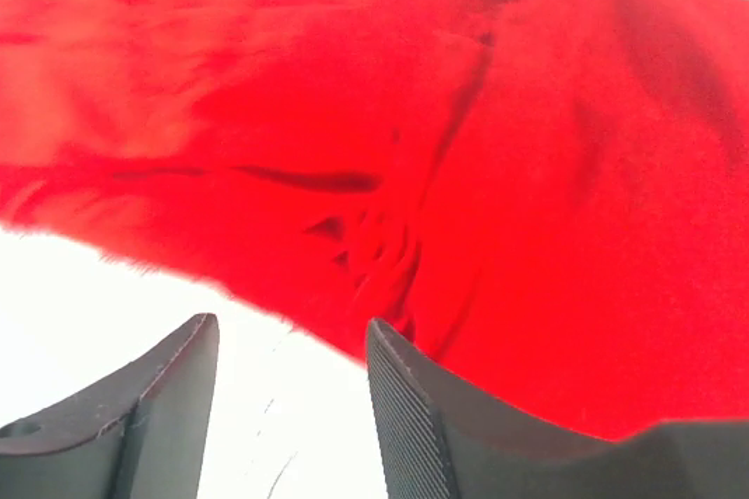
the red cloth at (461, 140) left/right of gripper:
Right.
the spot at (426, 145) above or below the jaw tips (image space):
Above.
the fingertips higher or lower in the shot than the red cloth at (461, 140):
Lower.
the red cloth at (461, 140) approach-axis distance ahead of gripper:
79 millimeters.
